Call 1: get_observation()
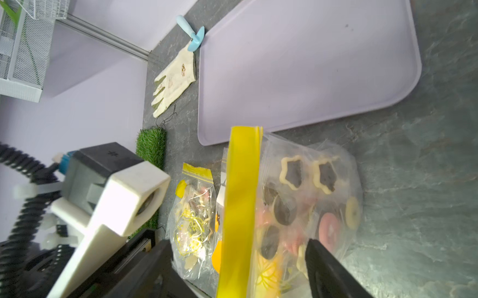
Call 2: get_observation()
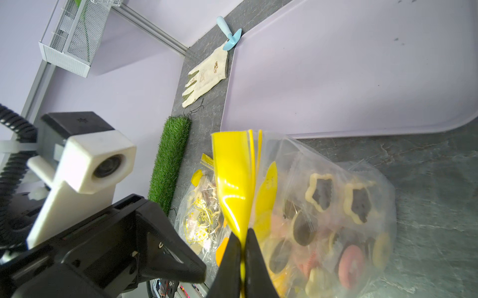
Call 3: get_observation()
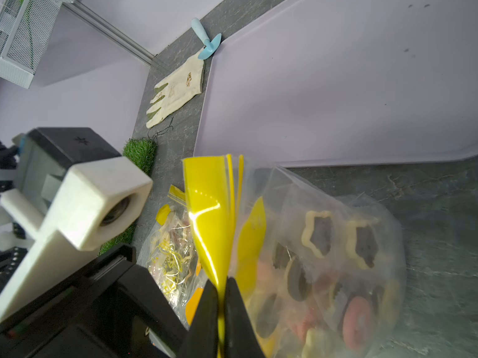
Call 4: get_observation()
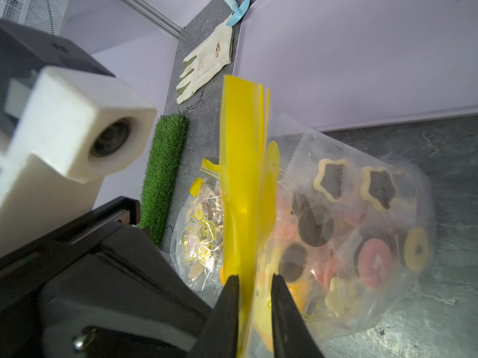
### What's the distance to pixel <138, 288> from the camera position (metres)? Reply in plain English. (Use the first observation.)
0.066 meters, roughly.

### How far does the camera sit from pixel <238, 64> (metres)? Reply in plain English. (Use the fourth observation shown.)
0.411 meters or so.

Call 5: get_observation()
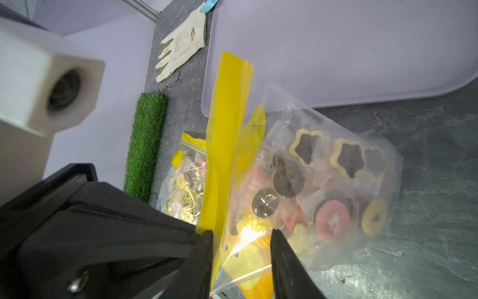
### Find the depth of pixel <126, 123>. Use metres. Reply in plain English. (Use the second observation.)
Estimated at 0.665 meters.

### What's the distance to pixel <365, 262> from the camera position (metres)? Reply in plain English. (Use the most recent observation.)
0.175 meters, roughly.

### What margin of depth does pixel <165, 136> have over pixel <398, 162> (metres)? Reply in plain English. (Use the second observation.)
by 0.422 meters

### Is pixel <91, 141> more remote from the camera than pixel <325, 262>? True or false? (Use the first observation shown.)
True.

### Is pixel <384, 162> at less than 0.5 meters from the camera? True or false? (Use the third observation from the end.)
True.

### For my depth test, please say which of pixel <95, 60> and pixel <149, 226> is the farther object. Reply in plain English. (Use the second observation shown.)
Pixel <95, 60> is the more distant one.

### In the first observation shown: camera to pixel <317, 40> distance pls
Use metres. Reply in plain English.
0.269 meters from the camera.

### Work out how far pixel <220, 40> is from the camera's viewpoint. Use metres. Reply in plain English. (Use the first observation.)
I'd say 0.427 meters.

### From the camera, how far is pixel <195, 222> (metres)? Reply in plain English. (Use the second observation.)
It's 0.351 meters away.

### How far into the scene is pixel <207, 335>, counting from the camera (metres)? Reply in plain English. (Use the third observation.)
That's 0.063 meters.

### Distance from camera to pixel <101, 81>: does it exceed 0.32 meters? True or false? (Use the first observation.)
True.

